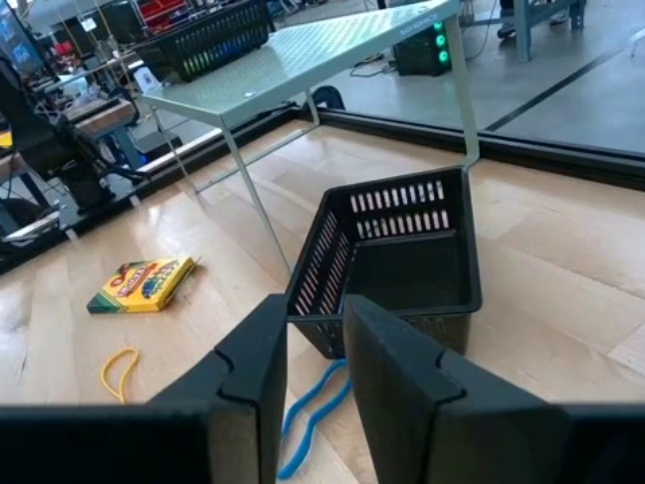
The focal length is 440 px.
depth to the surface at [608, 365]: 0.237 metres
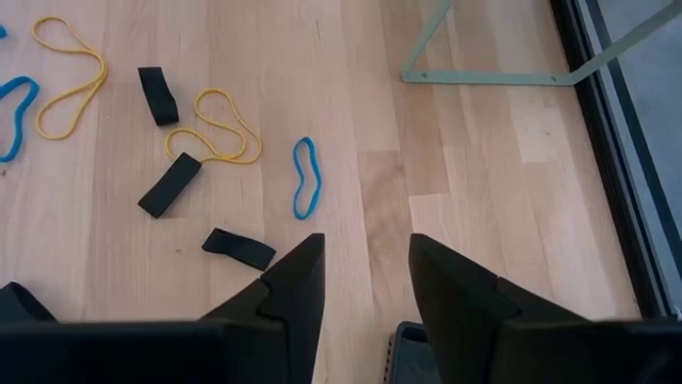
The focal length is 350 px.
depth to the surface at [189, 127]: 0.320 metres
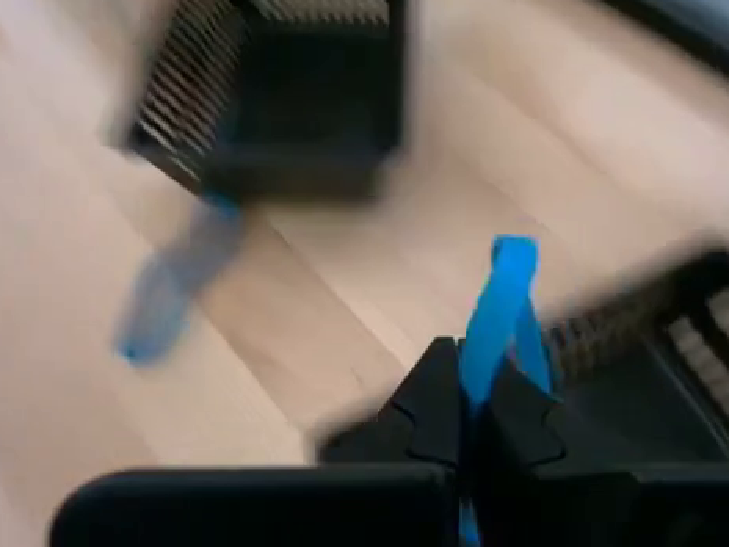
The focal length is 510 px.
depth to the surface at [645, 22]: 0.283 metres
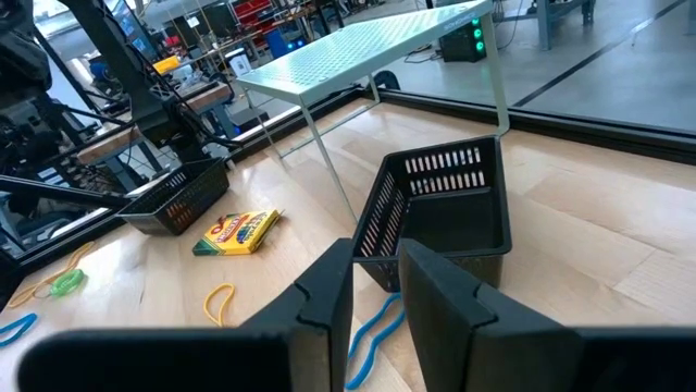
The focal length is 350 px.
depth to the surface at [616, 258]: 0.241 metres
